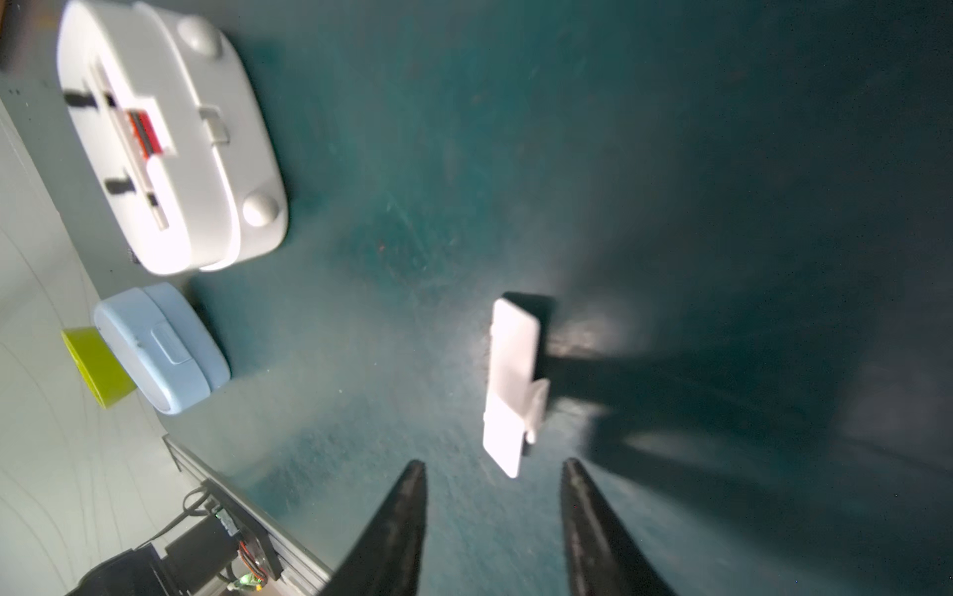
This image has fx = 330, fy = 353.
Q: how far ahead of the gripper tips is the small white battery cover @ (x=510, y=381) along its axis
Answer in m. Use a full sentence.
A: The forward offset of the small white battery cover from the gripper's fingertips along the approach axis is 0.021 meters.
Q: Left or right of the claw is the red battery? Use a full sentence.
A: To bring the tool in line with the red battery, nudge it left.
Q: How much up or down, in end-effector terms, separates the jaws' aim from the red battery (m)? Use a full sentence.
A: Relative to where the jaws point in the wrist view, the red battery is 0.082 meters up.
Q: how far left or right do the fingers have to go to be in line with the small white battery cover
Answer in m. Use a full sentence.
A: Relative to the jaws, the side-to-side position of the small white battery cover is 0.008 meters right.
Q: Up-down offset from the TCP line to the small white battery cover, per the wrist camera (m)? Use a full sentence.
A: In the wrist view, the vertical jog that puts the tool tip in line with the small white battery cover is 0.017 meters up.
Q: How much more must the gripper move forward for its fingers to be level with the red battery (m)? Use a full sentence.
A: Along the tool axis, the red battery sits beyond the tool tip by 0.067 meters.
